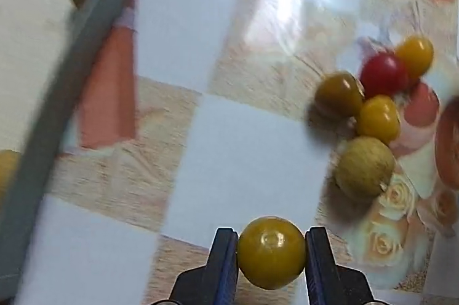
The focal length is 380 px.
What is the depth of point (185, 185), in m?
0.161
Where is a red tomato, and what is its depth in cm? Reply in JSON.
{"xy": [383, 75], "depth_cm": 16.9}
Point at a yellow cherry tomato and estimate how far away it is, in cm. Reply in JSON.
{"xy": [269, 243], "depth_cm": 11.1}
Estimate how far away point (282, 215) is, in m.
0.165
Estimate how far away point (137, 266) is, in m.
0.150
